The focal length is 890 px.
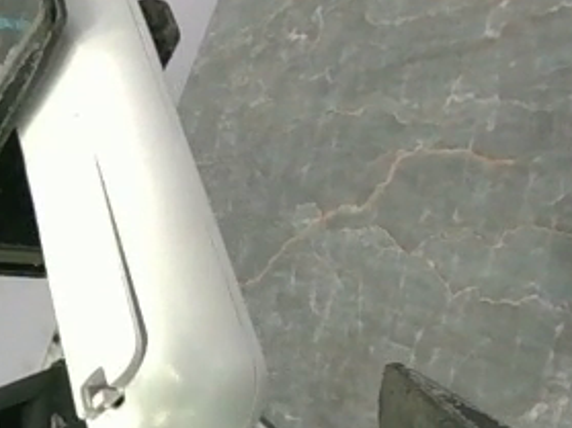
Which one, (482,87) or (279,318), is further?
(279,318)

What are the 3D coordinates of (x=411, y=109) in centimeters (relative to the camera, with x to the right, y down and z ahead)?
(6.6, -5.6, 50.4)

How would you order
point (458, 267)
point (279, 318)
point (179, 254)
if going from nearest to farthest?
point (179, 254) → point (458, 267) → point (279, 318)

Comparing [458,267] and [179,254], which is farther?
[458,267]

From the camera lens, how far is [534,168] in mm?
429

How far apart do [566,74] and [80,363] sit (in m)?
0.33

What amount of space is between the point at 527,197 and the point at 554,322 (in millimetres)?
63

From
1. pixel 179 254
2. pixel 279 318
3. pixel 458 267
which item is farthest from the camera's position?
pixel 279 318

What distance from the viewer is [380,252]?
489 millimetres

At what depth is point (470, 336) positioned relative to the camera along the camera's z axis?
42.5cm

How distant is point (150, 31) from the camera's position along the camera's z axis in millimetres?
199

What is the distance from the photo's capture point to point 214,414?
15.2 cm

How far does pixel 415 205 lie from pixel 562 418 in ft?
0.47

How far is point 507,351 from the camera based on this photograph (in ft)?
1.34

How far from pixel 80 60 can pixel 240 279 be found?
40.2cm

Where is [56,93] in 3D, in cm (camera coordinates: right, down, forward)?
(-5.0, -2.6, 19.0)

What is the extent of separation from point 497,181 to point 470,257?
0.124 ft

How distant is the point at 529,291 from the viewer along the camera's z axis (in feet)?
1.34

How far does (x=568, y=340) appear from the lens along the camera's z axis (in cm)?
38.6

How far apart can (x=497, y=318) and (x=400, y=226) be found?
0.08m

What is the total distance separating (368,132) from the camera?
1.731 feet

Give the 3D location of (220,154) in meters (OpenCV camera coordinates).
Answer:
(-0.049, -0.042, 0.647)
